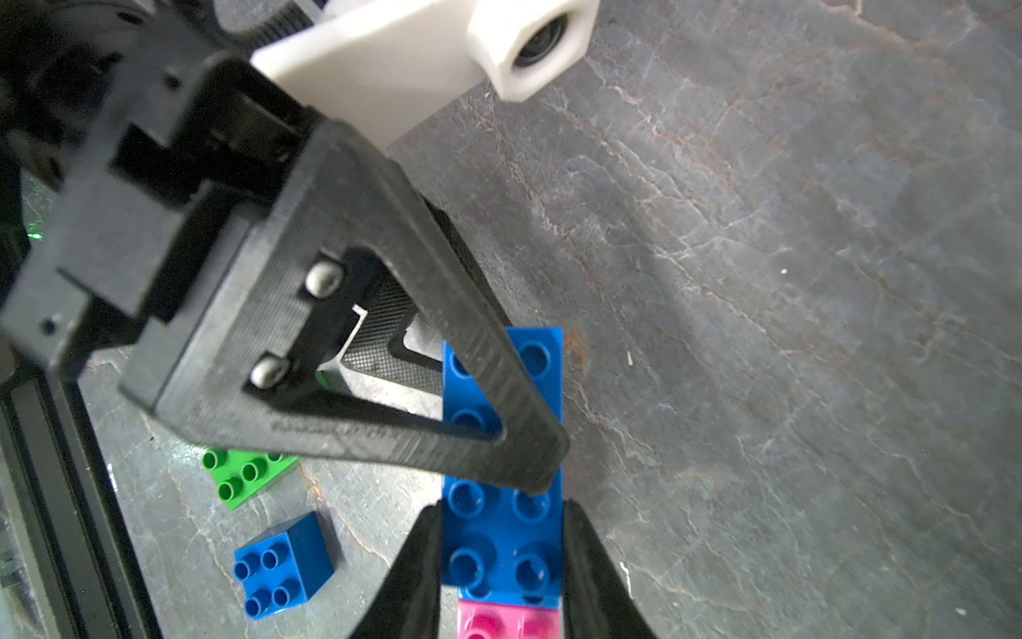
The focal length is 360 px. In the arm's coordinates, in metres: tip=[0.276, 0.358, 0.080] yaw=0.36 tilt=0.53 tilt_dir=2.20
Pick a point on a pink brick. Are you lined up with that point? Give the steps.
Pink brick: pixel (484, 620)
Going straight down, the gripper lands at: (504, 523)
Gap right in the image ≈ -0.005 m
Gap up in the image ≈ -0.024 m
Image right, in the arm's axes = (cos(yaw), sin(yaw)) = (cos(0.36), sin(0.36)) = (0.936, 0.352)
Image up, in the arm's axes = (-sin(yaw), cos(yaw)) = (-0.352, 0.936)
Move = gap right · image right + gap up · image up = -0.005 · (0.936, 0.352) + (-0.024) · (-0.352, 0.936) = (0.004, -0.024) m
New position = tip + move = (0.276, 0.358) + (0.004, -0.024) = (0.280, 0.334) m
Distance to move = √(0.004² + (-0.024)²) = 0.024 m
Lined up (within 0.02 m)? 0.024 ≥ 0.02, so no
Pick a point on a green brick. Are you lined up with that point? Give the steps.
Green brick: pixel (242, 471)
Going straight down, the gripper lands at: (504, 523)
Gap right in the image ≈ -0.133 m
Gap up in the image ≈ -0.014 m (measured parallel to the ground, though from here the point appears above the landing spot)
Image right, in the arm's axes = (cos(yaw), sin(yaw)) = (cos(0.36), sin(0.36)) = (0.936, 0.352)
Image up, in the arm's axes = (-sin(yaw), cos(yaw)) = (-0.352, 0.936)
Move = gap right · image right + gap up · image up = -0.133 · (0.936, 0.352) + (-0.014) · (-0.352, 0.936) = (-0.120, -0.060) m
New position = tip + move = (0.276, 0.358) + (-0.120, -0.060) = (0.156, 0.298) m
Distance to move = √((-0.120)² + (-0.060)²) = 0.134 m
Lined up (within 0.02 m)? 0.134 ≥ 0.02, so no
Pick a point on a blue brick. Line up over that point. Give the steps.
Blue brick: pixel (282, 564)
Going straight down, the gripper lands at: (504, 523)
Gap right in the image ≈ -0.115 m
Gap up in the image ≈ -0.055 m
Image right, in the arm's axes = (cos(yaw), sin(yaw)) = (cos(0.36), sin(0.36)) = (0.936, 0.352)
Image up, in the arm's axes = (-sin(yaw), cos(yaw)) = (-0.352, 0.936)
Move = gap right · image right + gap up · image up = -0.115 · (0.936, 0.352) + (-0.055) · (-0.352, 0.936) = (-0.088, -0.092) m
New position = tip + move = (0.276, 0.358) + (-0.088, -0.092) = (0.188, 0.266) m
Distance to move = √((-0.088)² + (-0.092)²) = 0.127 m
Lined up before moving (within 0.02 m)? 0.127 ≥ 0.02, so no
